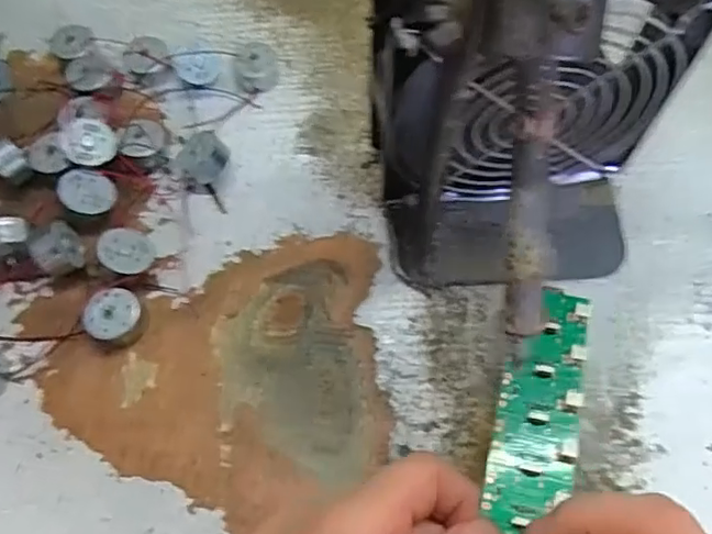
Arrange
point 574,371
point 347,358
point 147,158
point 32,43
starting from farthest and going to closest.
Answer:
1. point 32,43
2. point 147,158
3. point 347,358
4. point 574,371

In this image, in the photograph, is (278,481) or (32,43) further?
(32,43)

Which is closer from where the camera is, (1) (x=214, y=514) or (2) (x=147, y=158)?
(1) (x=214, y=514)

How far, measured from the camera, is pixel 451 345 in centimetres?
28.9

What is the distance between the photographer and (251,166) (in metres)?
0.327

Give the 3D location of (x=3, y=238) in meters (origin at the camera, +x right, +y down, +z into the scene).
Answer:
(-0.158, -0.013, 0.291)

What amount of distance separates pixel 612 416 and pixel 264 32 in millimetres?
267

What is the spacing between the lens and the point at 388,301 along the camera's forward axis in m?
0.297

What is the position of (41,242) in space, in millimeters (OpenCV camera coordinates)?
(-139, -11, 287)

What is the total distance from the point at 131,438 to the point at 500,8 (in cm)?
22.0

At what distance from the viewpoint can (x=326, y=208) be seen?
1.043 ft

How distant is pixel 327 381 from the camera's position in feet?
0.929

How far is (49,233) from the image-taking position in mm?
292

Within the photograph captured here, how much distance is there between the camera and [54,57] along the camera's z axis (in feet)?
1.159

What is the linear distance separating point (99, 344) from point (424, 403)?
0.479 ft

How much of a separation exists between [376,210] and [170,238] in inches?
3.92

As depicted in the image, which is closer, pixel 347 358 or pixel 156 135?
pixel 347 358

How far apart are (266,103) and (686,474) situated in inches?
10.30

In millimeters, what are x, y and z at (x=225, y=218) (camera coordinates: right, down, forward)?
(-63, -24, 315)

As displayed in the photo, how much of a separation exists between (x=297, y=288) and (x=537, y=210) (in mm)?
142

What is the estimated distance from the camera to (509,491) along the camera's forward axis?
23.4 centimetres

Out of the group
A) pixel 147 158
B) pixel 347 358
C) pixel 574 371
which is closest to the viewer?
pixel 574 371

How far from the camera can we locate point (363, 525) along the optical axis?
204mm
